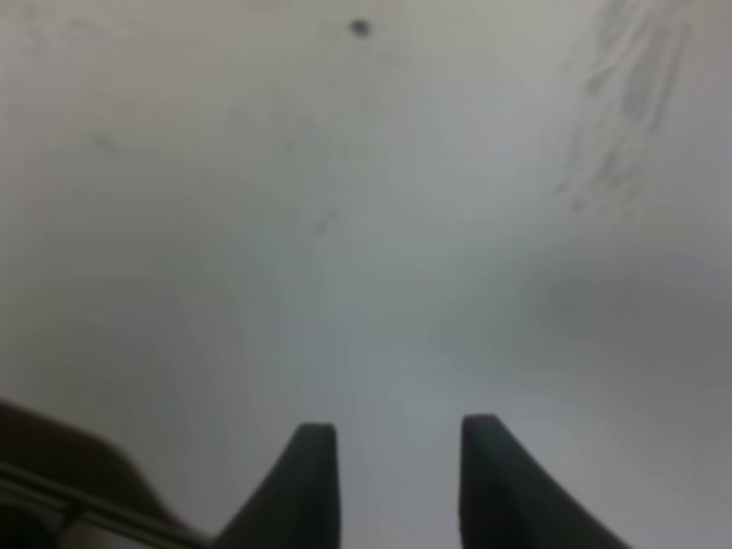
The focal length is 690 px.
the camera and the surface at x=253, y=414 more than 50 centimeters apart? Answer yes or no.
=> No
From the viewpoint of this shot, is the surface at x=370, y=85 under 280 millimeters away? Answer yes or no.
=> No
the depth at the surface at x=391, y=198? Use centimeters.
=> I'd estimate 35.2 centimeters.
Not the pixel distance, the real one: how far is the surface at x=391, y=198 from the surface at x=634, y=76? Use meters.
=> It comes to 0.145 meters.
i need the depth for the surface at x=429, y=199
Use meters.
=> Around 0.353 meters.
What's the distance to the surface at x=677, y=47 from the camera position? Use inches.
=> The surface at x=677, y=47 sits about 14.7 inches away.
